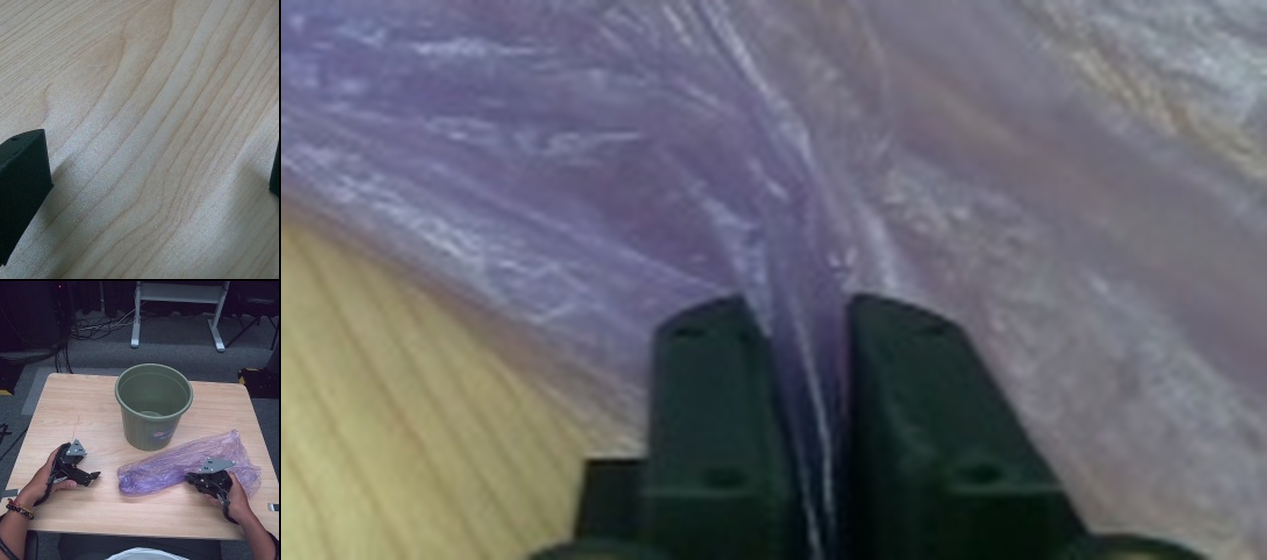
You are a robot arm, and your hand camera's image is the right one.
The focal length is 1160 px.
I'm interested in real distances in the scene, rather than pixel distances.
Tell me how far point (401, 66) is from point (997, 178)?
63 millimetres

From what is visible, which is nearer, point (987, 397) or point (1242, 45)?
point (987, 397)

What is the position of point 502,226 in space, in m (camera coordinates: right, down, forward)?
(-0.025, -0.005, 0.107)

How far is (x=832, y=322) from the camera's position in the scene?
103mm

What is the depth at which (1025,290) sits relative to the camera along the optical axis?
0.110m

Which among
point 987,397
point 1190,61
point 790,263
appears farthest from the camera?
point 1190,61

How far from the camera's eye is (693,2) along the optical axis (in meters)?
0.130

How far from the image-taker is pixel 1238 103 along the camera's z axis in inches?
5.10

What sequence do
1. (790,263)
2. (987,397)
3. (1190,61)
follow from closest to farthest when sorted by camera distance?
(987,397) < (790,263) < (1190,61)

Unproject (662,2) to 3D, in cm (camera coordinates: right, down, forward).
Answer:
(-1.3, -3.1, 13.0)

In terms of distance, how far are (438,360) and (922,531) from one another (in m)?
0.063

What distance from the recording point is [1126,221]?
0.116 meters

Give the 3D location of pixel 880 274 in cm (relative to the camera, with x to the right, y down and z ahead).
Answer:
(1.0, 0.0, 10.9)

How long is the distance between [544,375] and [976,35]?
6.4 centimetres

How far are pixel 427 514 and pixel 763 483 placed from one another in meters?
0.049

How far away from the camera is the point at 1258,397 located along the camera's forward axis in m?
0.104

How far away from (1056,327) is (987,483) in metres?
0.036

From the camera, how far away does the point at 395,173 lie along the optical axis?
0.110m

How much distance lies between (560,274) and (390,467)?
28 millimetres

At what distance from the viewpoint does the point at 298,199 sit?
0.351ft

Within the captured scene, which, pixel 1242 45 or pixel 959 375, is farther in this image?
pixel 1242 45

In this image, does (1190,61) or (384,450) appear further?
(1190,61)

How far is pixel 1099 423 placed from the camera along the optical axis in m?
0.101
